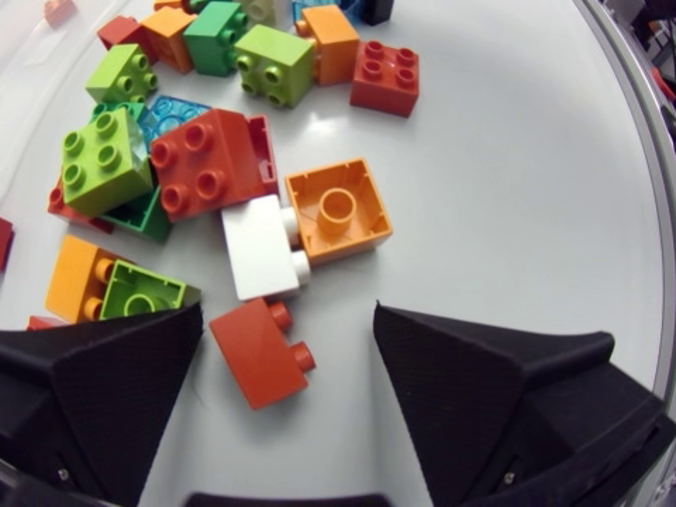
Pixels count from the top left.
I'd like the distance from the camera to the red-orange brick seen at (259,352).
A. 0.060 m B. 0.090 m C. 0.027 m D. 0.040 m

B

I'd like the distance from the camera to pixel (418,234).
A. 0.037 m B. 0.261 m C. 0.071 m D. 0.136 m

D

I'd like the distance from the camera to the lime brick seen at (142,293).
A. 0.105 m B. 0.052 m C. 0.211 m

A

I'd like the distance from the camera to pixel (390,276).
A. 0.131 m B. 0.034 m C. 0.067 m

A

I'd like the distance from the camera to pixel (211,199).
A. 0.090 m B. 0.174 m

A

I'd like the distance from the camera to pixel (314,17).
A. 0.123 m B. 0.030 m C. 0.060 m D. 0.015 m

A

